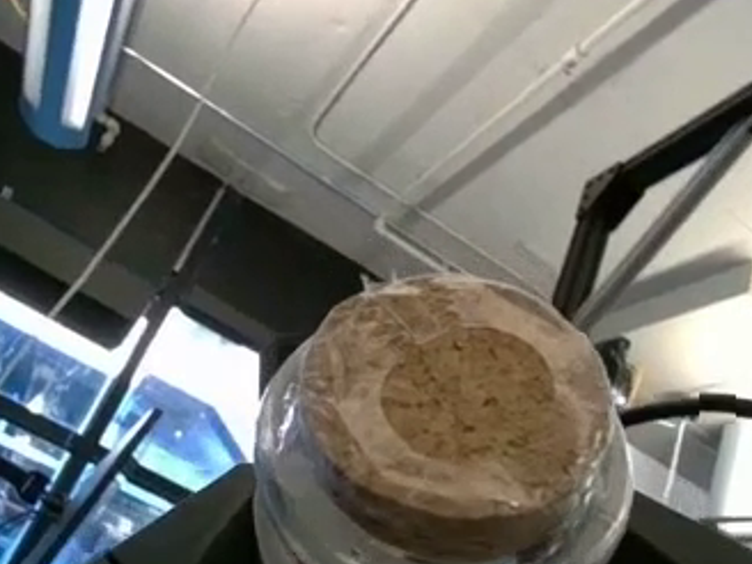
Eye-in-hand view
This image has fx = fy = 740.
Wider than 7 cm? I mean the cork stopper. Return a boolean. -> false
